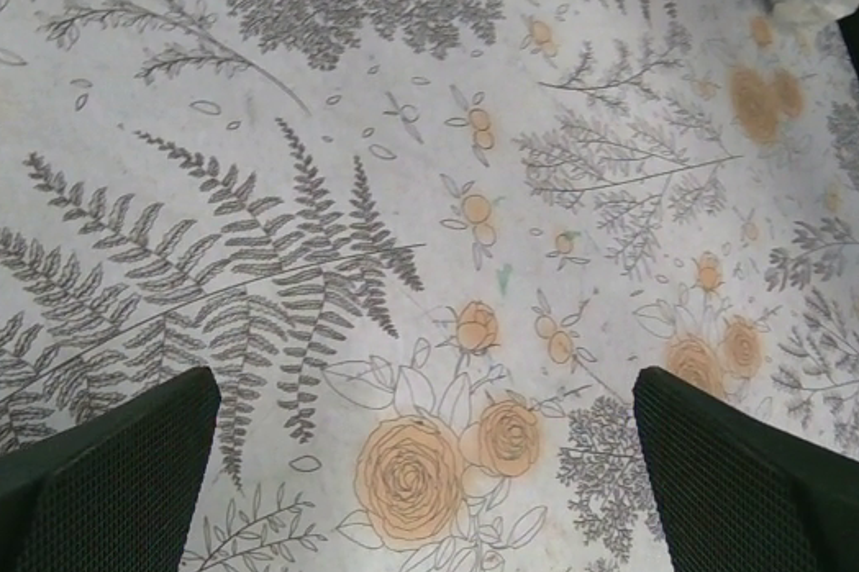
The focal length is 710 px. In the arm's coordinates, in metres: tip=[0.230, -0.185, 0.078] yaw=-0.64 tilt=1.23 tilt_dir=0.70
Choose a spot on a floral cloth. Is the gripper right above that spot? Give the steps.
Floral cloth: pixel (233, 131)
Going straight down, the gripper lands at: (299, 407)
Error right in the image: about -0.028 m
Error up in the image: about 0.080 m
Image right, in the arm's axes = (cos(yaw), sin(yaw)) = (cos(-0.64), sin(-0.64)) = (0.802, -0.597)
Image up, in the arm's axes = (-sin(yaw), cos(yaw)) = (0.597, 0.802)
Move = error right * image right + error up * image up = -0.028 * (0.802, -0.597) + 0.080 * (0.597, 0.802) = (0.025, 0.081) m
Target = tip + move = (0.230, -0.185) + (0.025, 0.081) = (0.255, -0.104) m
Length of the move = sqrt(0.025^2 + 0.081^2) = 0.085 m
Lined up (within 0.02 m)? 0.085 >= 0.02, so no
